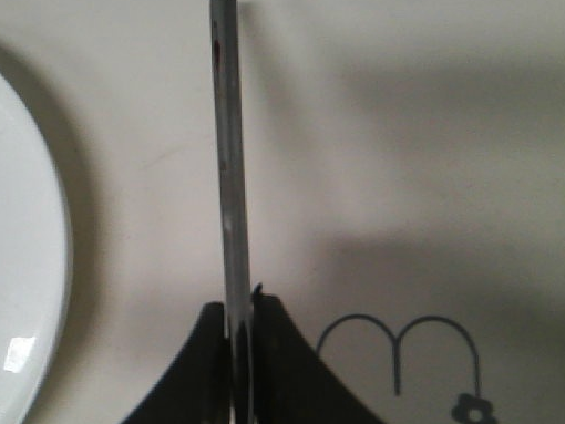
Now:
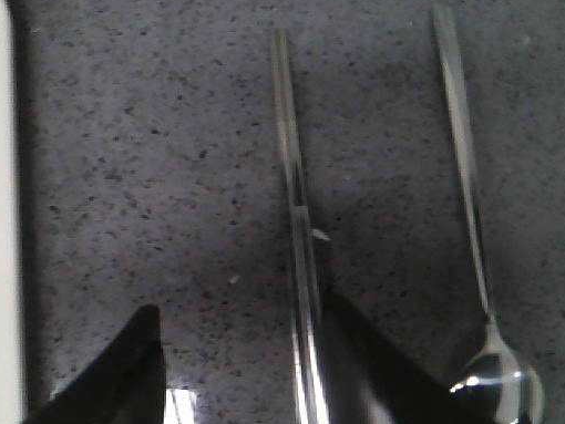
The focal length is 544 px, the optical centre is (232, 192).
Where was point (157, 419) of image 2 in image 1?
on the gripper
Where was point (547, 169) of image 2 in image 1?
out of view
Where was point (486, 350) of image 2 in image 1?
out of view
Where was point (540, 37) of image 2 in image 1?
out of view
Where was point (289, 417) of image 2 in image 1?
out of view
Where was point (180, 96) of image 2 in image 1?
out of view
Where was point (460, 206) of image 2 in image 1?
out of view
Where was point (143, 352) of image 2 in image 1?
on the gripper
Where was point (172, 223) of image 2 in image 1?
out of view
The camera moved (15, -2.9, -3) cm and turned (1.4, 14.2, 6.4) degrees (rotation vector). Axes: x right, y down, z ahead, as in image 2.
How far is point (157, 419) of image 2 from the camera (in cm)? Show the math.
In image 1: it moves with the camera, so can't triangulate
Estimated depth: about 10.4 cm
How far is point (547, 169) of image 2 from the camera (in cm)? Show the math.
In image 1: out of view, so can't triangulate
Estimated depth: about 22.3 cm
